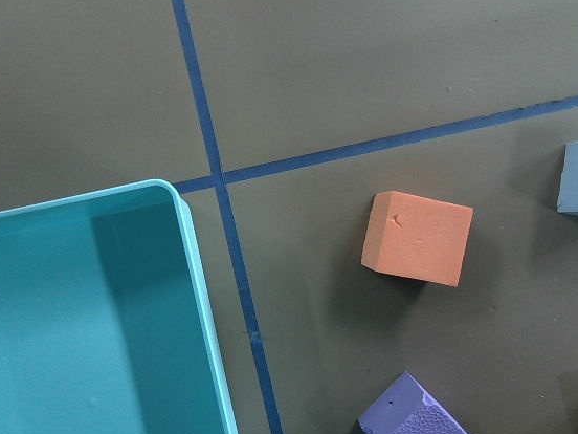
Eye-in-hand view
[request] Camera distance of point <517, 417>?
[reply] 42.5 centimetres
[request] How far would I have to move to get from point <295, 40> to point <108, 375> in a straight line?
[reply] 31.8 centimetres
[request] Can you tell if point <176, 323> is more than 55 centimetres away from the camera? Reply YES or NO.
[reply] NO
